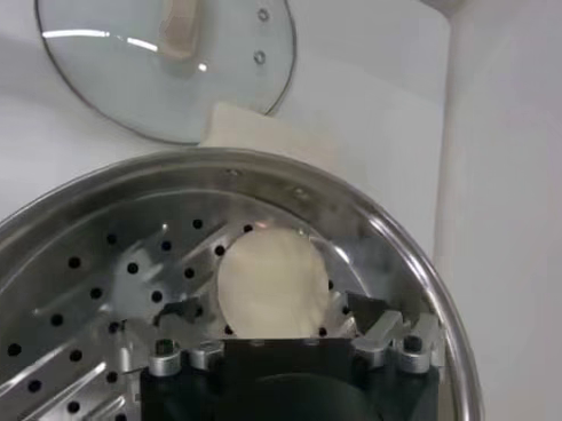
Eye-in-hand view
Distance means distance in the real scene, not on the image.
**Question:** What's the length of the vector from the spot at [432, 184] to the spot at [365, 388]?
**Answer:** Straight line: 0.430 meters.

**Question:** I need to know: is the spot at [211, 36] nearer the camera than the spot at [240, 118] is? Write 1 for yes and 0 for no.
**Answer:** 0

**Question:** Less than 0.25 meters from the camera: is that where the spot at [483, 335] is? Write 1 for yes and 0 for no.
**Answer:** 0

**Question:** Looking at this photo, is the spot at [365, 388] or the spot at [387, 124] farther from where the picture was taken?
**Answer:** The spot at [387, 124] lies farther out.

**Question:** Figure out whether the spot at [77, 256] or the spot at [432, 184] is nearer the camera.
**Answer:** The closer one is the spot at [77, 256].

